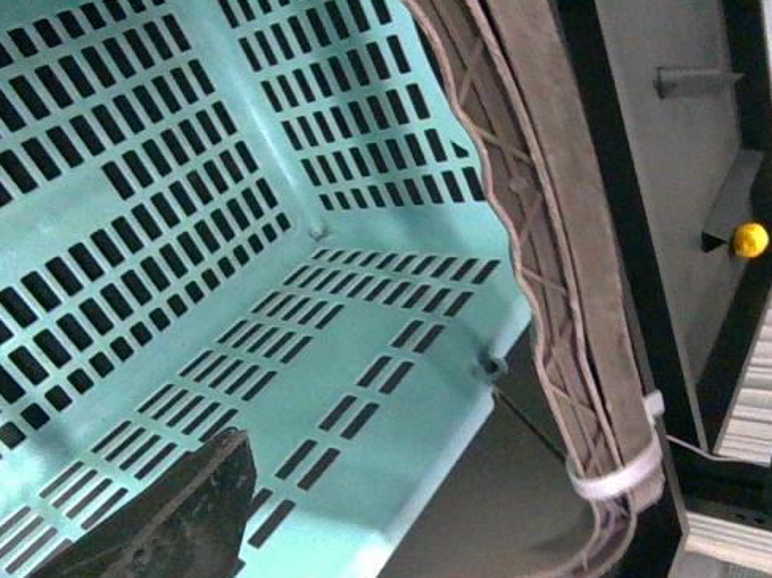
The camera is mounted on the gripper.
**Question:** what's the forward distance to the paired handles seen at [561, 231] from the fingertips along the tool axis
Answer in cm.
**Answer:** 4.9cm

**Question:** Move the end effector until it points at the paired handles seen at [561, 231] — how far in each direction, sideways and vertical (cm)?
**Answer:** right: 1.5cm and up: 1.7cm

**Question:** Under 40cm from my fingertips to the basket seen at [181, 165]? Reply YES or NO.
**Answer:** YES

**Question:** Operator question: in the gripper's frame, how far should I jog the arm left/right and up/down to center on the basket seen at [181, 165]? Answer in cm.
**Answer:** left: 16.6cm and down: 3.9cm

